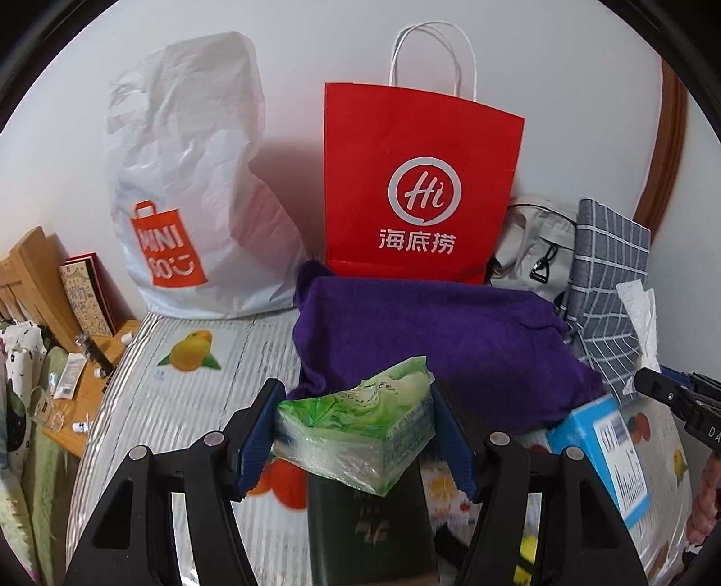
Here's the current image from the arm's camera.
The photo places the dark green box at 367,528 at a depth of 13.3 centimetres.
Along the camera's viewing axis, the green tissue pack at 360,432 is 8.5 centimetres out.
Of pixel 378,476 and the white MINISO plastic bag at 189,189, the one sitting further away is the white MINISO plastic bag at 189,189.
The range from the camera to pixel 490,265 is 39.4 centimetres.
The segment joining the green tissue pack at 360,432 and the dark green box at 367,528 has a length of 10.5 centimetres.
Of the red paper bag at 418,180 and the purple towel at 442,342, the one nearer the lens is the red paper bag.
